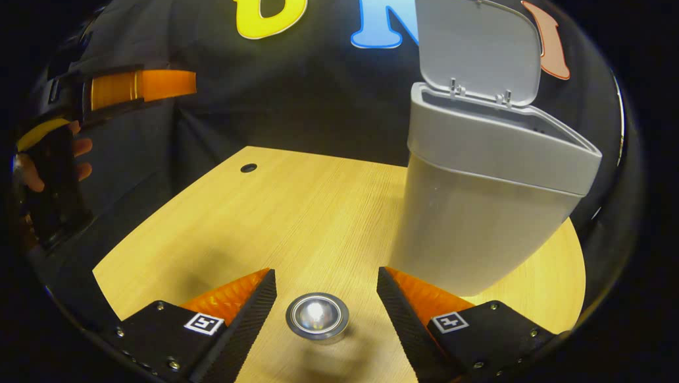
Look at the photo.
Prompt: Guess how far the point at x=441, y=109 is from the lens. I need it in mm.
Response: 127 mm

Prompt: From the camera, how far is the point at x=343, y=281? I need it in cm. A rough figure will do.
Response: 29 cm

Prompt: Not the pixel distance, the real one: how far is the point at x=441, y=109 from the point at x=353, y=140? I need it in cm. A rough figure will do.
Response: 44 cm

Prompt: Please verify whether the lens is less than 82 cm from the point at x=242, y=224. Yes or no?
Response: yes

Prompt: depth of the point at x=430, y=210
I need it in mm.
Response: 185 mm

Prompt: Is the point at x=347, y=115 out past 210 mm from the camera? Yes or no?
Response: yes

